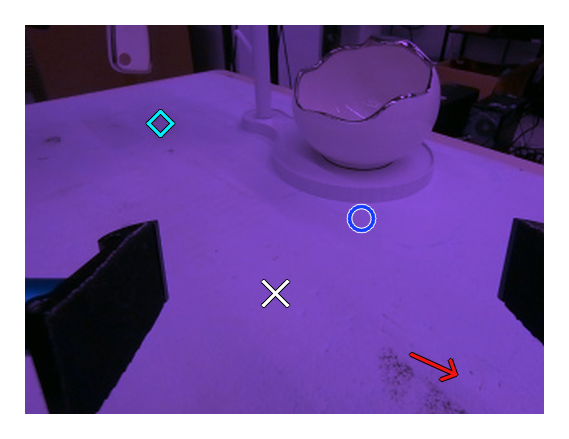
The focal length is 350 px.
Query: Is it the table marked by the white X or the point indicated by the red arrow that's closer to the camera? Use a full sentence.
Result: Measured from the camera, the closer of the table marked by the white X and the point indicated by the red arrow is the point indicated by the red arrow.
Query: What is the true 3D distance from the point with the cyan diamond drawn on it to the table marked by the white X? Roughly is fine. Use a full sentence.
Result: The straight-line distance between the point with the cyan diamond drawn on it and the table marked by the white X is 35 centimeters.
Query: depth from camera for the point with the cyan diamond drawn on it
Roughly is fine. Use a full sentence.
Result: The distance from the camera to the point with the cyan diamond drawn on it is 48 centimeters.
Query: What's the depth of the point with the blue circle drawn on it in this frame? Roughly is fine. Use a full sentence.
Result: From the lens, the point with the blue circle drawn on it is about 29 centimeters away.
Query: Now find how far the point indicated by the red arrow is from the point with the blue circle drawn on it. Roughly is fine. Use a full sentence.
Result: Measured in 3D, the distance from the point with the blue circle drawn on it to the point indicated by the red arrow is 14 centimeters.
